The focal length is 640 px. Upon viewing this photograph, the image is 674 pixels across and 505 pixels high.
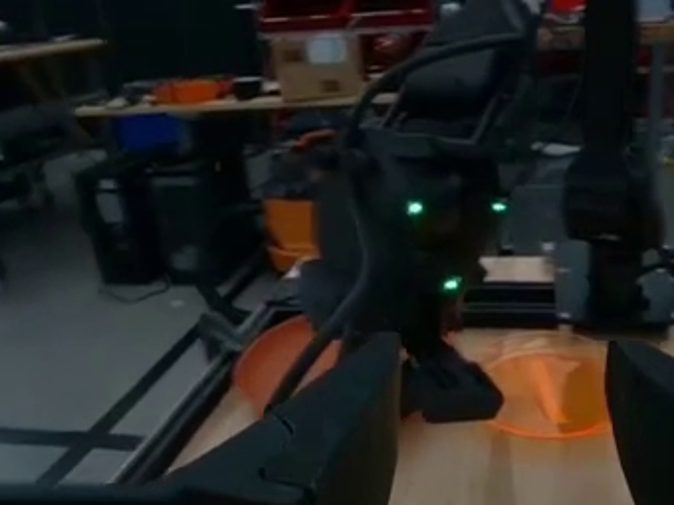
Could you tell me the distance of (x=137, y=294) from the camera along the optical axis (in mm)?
3272

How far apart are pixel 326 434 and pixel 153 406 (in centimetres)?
241.3

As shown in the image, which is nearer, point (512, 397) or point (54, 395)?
point (512, 397)

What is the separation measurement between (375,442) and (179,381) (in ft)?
8.196

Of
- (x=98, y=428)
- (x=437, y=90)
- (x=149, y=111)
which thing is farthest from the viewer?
(x=149, y=111)

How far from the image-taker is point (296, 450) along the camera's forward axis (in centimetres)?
6.7

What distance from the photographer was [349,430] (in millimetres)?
71

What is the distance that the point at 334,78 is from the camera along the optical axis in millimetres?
2881

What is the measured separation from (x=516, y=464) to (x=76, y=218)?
443.8 centimetres

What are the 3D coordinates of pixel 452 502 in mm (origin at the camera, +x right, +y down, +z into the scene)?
(81, 176, 442)

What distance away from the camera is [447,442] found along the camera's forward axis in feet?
1.648

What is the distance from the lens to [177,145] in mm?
3467

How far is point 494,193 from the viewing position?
0.382 metres

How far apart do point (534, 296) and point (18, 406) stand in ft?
7.487

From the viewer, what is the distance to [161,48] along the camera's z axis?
4990mm

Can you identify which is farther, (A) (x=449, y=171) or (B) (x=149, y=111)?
(B) (x=149, y=111)

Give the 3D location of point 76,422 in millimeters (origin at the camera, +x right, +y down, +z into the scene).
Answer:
(-854, 572, 2328)

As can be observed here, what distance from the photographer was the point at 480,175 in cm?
36.8

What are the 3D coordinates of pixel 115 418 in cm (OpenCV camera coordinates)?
(-72.7, 56.1, 231.8)

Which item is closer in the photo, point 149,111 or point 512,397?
point 512,397

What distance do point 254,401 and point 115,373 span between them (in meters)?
2.159

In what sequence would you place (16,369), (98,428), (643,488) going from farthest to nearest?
(16,369) → (98,428) → (643,488)

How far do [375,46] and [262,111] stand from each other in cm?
64.4
